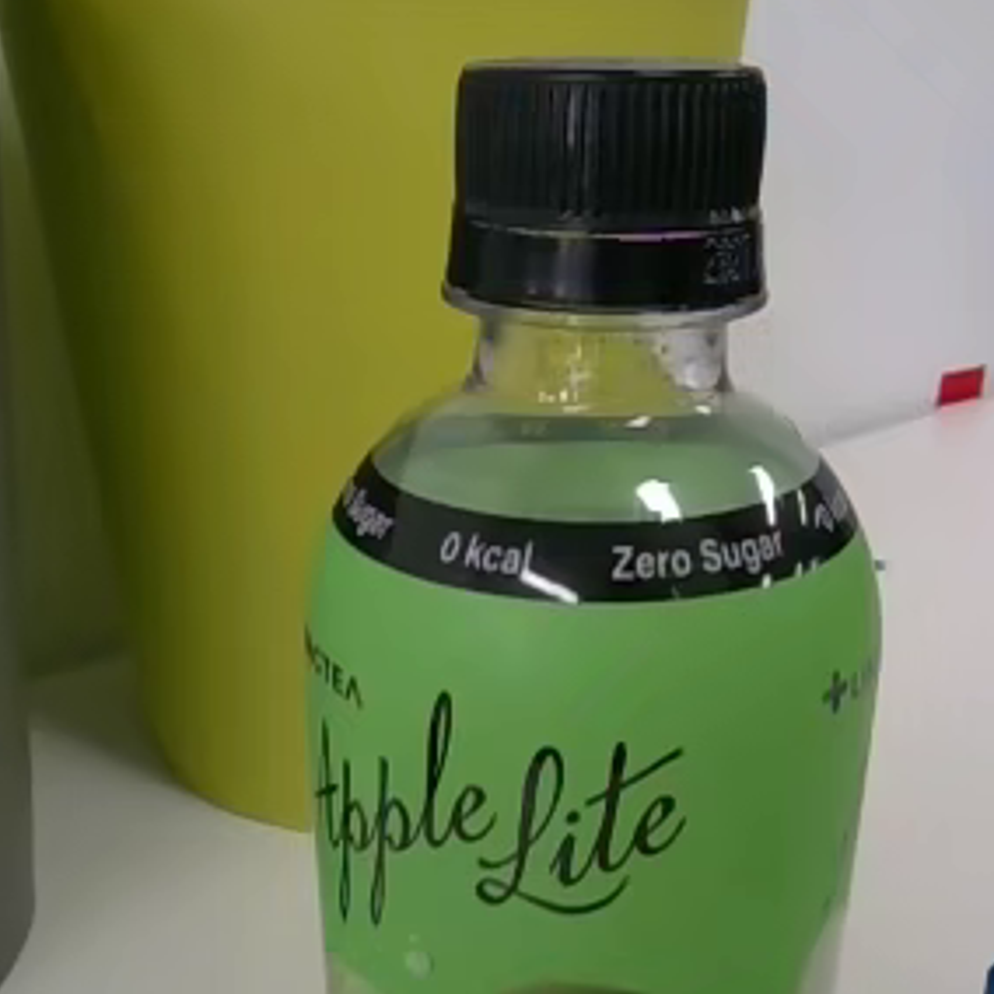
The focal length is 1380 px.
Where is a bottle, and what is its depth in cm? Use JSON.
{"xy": [589, 698], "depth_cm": 12.5}
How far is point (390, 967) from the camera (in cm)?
14.6
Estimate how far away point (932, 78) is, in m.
0.667
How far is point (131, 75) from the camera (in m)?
0.296
